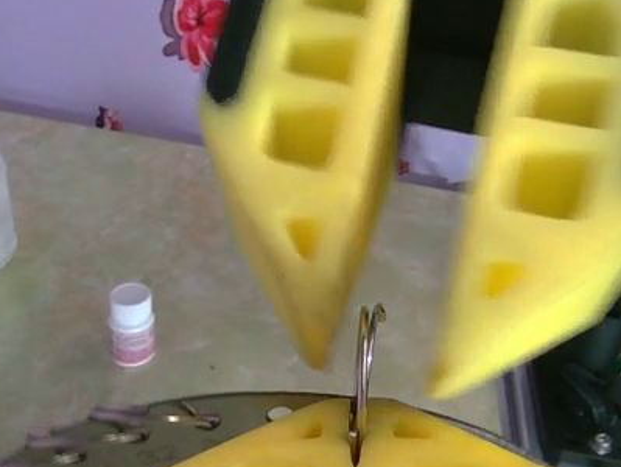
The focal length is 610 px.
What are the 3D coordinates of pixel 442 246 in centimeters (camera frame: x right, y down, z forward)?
(12.9, 1.3, 59.1)

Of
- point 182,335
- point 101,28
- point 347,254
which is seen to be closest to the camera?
point 347,254

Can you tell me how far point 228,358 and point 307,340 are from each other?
1.200ft

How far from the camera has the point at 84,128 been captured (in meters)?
0.735

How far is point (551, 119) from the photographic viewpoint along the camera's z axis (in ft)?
0.290

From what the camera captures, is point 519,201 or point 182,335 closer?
point 519,201

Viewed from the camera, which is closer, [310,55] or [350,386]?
[310,55]

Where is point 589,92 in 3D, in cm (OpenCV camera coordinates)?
(4.0, -2.0, 8.4)

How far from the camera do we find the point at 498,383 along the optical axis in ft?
1.437

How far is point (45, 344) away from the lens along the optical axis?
0.429 metres

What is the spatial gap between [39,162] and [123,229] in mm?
161

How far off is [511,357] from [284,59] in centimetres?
5.3

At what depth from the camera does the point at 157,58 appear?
744 mm

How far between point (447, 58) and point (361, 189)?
6.5 centimetres

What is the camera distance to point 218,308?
0.480 m

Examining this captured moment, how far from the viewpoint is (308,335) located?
80 mm

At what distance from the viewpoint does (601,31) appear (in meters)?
0.085
